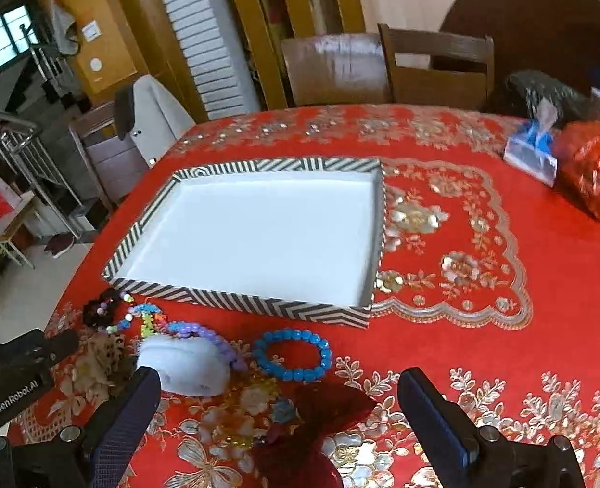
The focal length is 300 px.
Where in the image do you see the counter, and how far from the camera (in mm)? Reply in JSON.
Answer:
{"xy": [513, 355], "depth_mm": 212}

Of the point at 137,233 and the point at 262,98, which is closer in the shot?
the point at 137,233

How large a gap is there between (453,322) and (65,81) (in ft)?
13.24

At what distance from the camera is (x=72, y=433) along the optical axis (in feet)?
0.18

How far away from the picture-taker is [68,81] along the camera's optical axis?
90.34 inches

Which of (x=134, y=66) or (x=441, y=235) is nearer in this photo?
(x=441, y=235)

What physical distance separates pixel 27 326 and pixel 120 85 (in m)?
1.71

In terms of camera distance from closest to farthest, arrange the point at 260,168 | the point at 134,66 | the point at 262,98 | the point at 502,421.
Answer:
the point at 502,421, the point at 260,168, the point at 134,66, the point at 262,98

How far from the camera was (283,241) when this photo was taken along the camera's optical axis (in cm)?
35.1

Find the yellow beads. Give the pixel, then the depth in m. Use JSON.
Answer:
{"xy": [241, 408], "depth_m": 0.224}

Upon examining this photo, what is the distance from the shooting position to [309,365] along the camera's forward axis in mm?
245

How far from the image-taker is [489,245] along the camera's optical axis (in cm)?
30.3

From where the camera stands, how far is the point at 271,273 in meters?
0.32

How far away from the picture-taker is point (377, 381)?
0.22 m

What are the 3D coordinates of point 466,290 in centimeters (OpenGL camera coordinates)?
(17.2, -4.2, -26.9)

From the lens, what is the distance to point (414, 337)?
0.808ft

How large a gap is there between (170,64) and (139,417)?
4.242ft

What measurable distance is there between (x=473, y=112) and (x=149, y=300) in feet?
2.44

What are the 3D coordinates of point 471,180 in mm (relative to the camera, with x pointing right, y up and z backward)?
(258, 103, -389)
